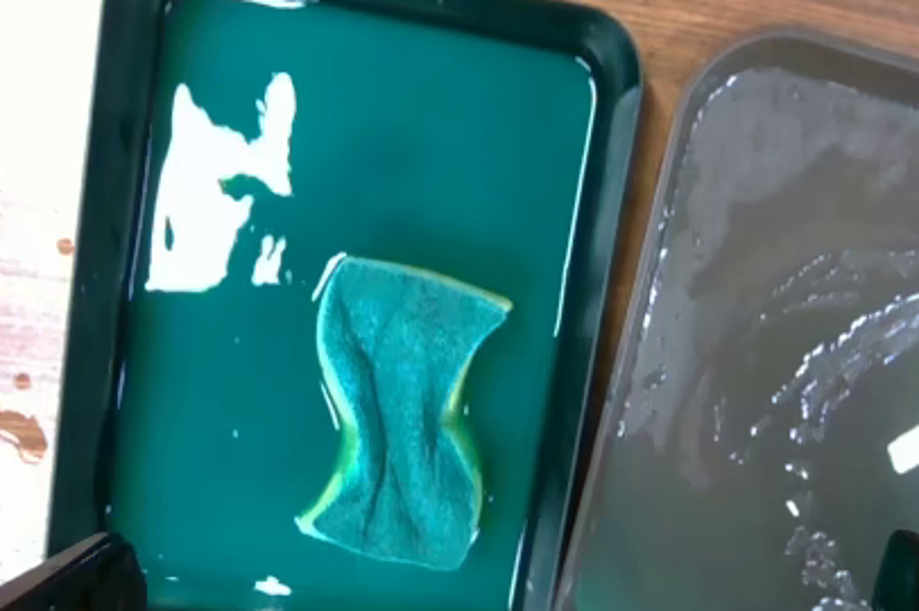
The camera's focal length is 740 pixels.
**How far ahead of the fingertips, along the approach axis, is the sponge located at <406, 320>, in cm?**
around 17.2 cm

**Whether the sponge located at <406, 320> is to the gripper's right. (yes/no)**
no

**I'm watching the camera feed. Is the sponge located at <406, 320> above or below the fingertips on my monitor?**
above

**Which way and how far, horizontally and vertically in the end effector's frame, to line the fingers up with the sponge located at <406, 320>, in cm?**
left by 3.8 cm, down by 5.0 cm

